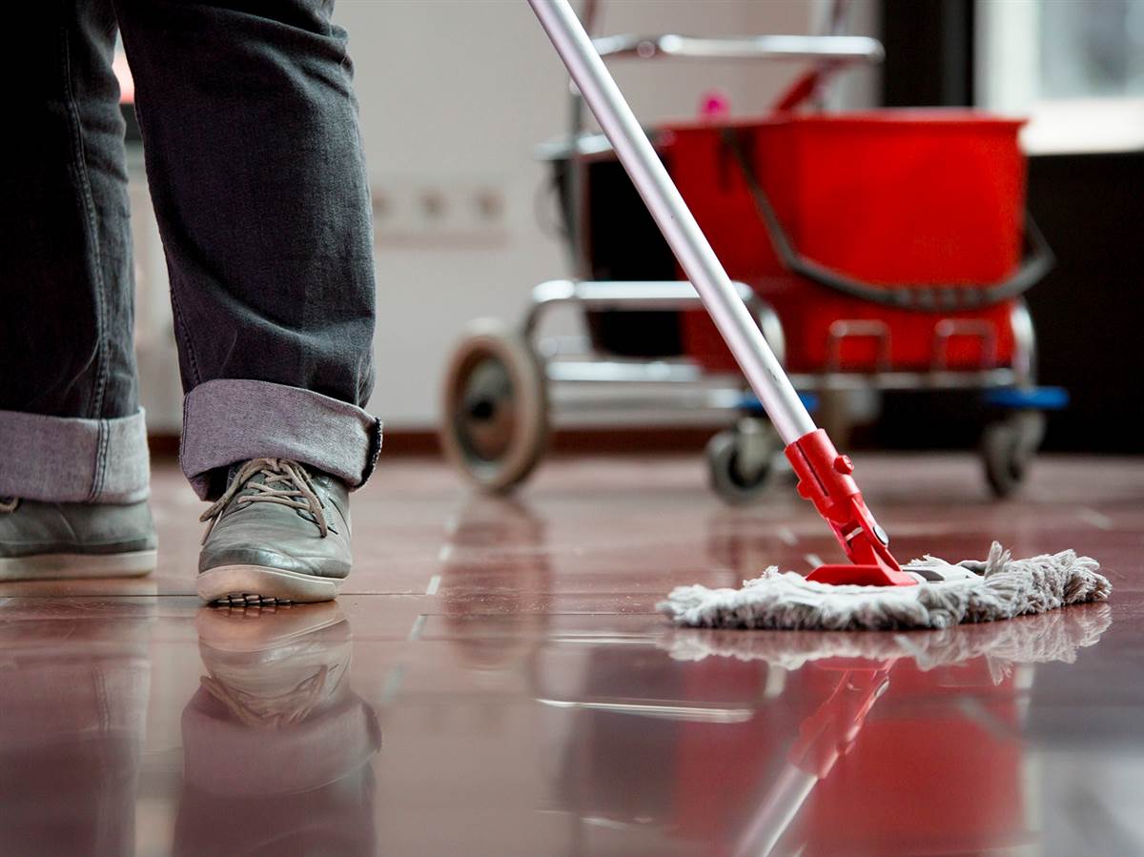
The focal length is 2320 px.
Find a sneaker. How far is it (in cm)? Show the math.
Position in the image: (275, 536)
Opposite edges: (198, 590), (345, 486)
Span in pixels = sqrt((345 - 198)**2 + (590 - 486)**2) = 180 px
True span ~ 13.8 cm
Depth = focal length * true span / span in pixels = 2320 * 13.8 / 180 = 177.9 cm
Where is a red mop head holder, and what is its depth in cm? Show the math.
Position in the image: (843, 515)
Opposite edges: (803, 435), (879, 584)
Span in pixels = sqrt((879 - 803)**2 + (584 - 435)**2) = 167 px
True span ~ 12.1 cm
Depth = focal length * true span / span in pixels = 2320 * 12.1 / 167 = 168.1 cm
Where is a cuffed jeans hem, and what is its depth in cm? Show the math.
Position in the image: (274, 432)
Opposite edges: (184, 427), (378, 438)
Span in pixels = sqrt((378 - 184)**2 + (438 - 427)**2) = 194 px
True span ~ 15.1 cm
Depth = focal length * true span / span in pixels = 2320 * 15.1 / 194 = 180.6 cm
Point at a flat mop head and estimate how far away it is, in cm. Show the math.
Position in the image: (898, 604)
Opposite edges: (662, 611), (1108, 581)
Span in pixels = sqrt((1108 - 662)**2 + (611 - 581)**2) = 447 px
True span ~ 31.0 cm
Depth = focal length * true span / span in pixels = 2320 * 31.0 / 447 = 160.9 cm
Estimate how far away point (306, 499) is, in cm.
179.2
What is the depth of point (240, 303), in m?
1.781
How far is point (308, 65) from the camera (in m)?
1.779
